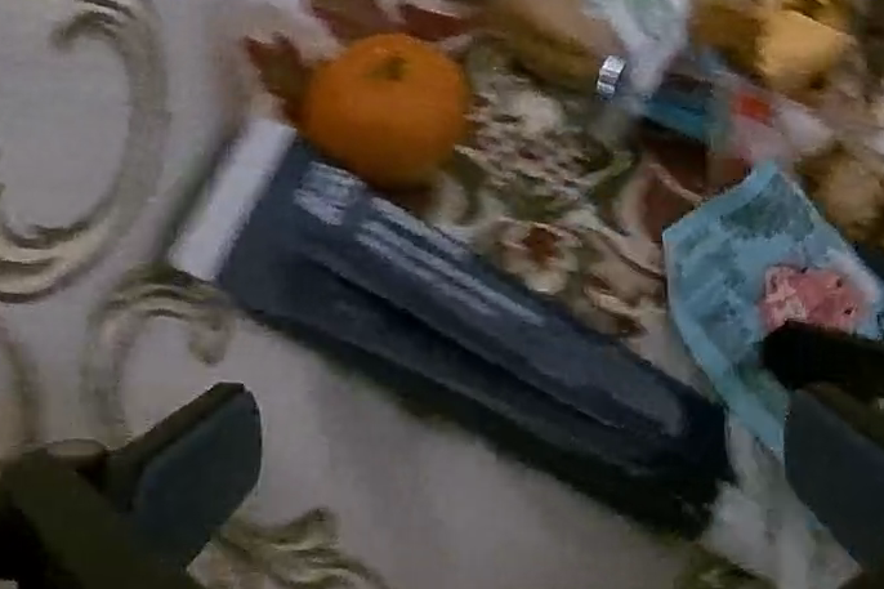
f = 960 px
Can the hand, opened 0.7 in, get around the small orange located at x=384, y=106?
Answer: No
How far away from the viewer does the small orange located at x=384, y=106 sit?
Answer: 0.22 m
